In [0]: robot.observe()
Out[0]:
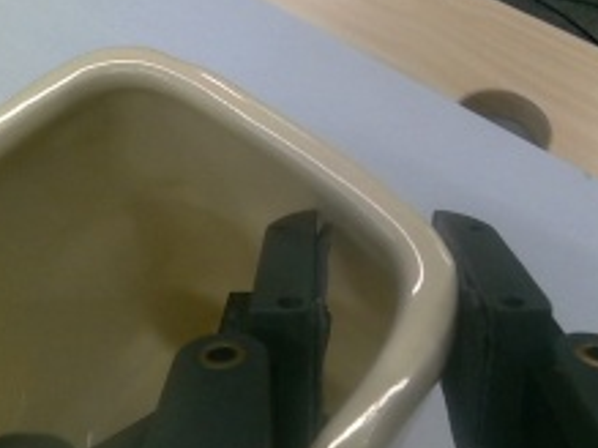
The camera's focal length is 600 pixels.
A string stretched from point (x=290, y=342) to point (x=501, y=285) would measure 3 centimetres.
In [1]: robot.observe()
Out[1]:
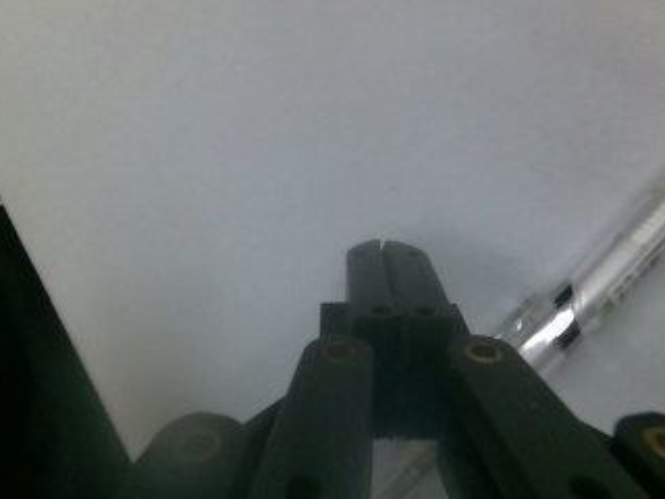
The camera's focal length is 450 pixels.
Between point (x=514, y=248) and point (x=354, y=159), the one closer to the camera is point (x=514, y=248).
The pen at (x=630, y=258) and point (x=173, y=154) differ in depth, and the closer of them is the pen at (x=630, y=258).
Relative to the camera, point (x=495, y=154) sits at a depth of 12 centimetres.
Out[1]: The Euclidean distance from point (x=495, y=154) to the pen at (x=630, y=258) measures 4 centimetres.
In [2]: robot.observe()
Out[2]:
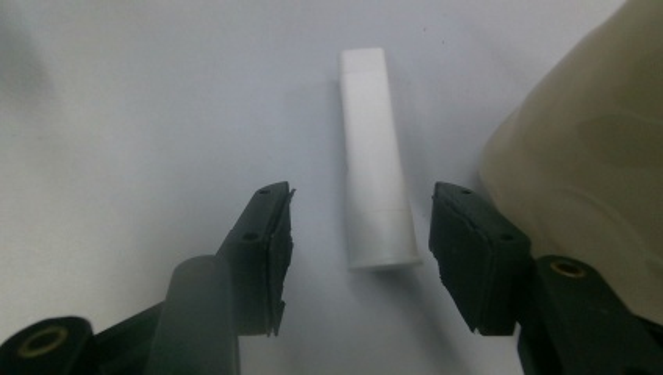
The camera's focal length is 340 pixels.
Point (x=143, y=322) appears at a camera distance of 6 centimetres.
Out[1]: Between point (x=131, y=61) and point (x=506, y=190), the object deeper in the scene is point (x=131, y=61).
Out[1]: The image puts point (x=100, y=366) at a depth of 14 centimetres.
